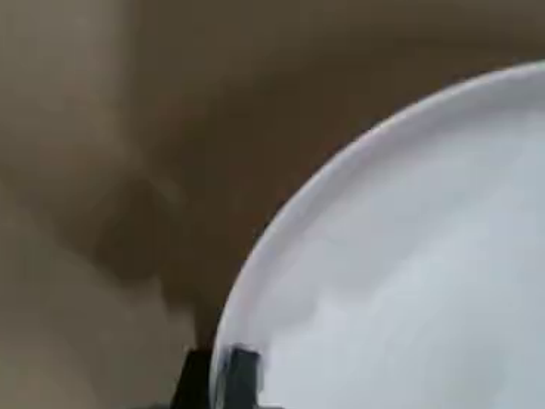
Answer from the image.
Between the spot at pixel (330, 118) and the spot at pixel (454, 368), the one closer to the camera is the spot at pixel (330, 118).
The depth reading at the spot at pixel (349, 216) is 14.3 centimetres.
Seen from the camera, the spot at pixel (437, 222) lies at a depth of 14.9 centimetres.
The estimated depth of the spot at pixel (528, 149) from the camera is 14.4 centimetres.
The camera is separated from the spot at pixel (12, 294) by 15.2 centimetres.
